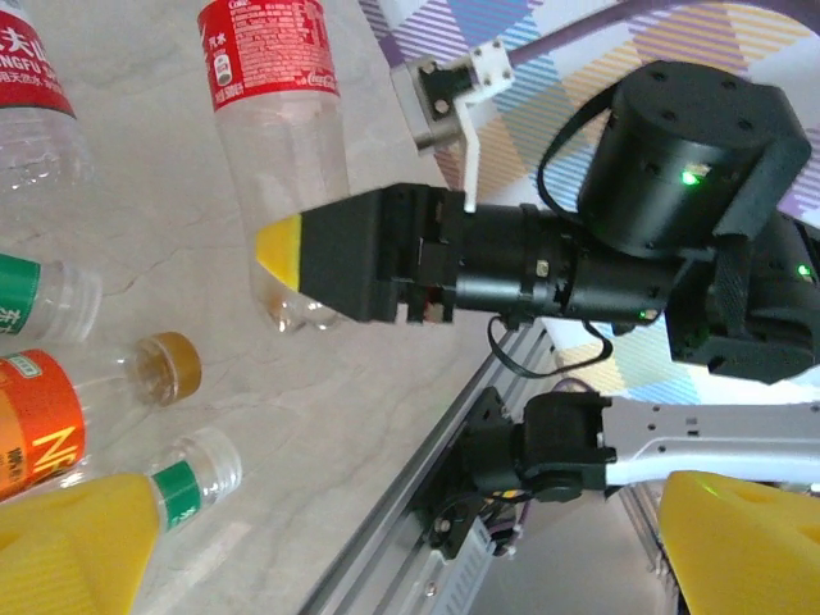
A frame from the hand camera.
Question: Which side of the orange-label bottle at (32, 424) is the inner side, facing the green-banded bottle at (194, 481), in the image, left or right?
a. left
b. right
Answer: b

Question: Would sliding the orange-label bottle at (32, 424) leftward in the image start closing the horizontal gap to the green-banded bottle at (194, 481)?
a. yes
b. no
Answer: b

